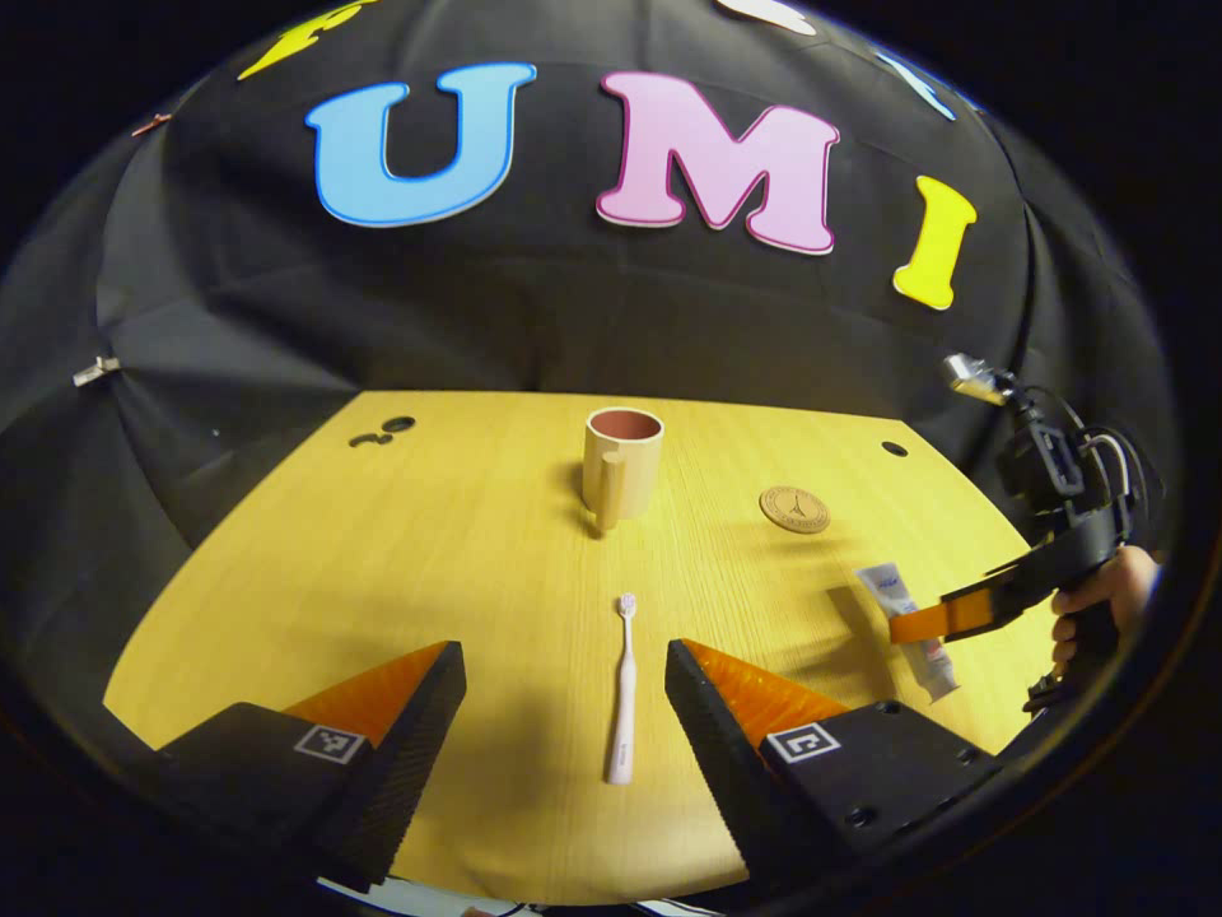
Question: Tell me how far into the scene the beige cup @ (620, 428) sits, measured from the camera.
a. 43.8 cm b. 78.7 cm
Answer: a.

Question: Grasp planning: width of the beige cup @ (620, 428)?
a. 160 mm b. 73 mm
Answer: b.

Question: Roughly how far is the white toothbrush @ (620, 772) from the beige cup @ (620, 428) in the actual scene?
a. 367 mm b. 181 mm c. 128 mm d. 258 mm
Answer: a.

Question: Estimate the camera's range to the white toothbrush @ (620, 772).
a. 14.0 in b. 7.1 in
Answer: b.

